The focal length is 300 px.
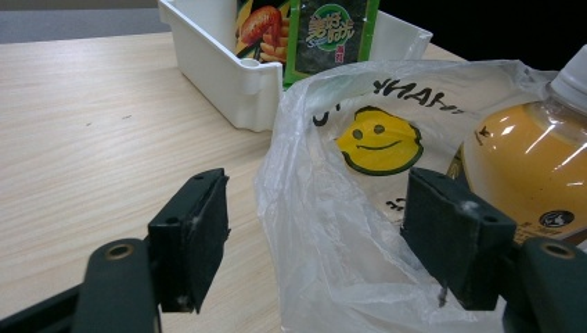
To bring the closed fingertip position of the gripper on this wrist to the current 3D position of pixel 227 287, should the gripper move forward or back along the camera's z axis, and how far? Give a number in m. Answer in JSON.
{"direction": "forward", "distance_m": 0.076}

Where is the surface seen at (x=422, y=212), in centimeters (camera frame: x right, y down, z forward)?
(3.9, 1.4, 9.2)

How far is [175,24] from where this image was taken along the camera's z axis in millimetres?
320

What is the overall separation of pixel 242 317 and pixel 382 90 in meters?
0.238

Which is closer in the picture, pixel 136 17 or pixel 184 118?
pixel 184 118

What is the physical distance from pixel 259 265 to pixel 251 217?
4.1 cm

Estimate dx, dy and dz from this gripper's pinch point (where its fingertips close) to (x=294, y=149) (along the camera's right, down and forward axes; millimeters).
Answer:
(-9, -15, 22)

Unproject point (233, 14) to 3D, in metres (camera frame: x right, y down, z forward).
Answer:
(-0.080, -0.201, 0.395)

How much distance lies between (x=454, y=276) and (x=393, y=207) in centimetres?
19.3

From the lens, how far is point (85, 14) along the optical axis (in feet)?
4.703

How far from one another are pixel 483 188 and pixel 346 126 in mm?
180

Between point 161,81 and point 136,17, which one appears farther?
point 136,17

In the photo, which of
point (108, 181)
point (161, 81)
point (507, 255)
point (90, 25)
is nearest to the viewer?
point (507, 255)

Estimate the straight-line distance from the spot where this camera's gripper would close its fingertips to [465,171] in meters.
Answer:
0.075

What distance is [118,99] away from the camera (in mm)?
316

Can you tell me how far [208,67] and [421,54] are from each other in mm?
280

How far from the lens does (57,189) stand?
22.2 centimetres

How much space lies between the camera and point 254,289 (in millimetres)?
192

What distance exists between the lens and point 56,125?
271mm

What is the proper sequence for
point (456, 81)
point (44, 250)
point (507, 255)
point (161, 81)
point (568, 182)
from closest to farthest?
point (507, 255) → point (568, 182) → point (44, 250) → point (456, 81) → point (161, 81)

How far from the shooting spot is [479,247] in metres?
0.069

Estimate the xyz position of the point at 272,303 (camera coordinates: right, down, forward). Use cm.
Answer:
(-1.3, 8.5, 18.7)

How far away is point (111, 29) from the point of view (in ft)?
5.008

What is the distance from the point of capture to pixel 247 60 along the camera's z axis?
250 millimetres

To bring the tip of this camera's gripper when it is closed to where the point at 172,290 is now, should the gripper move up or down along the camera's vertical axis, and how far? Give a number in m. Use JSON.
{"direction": "down", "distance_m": 0.021}

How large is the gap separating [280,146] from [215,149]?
0.533ft
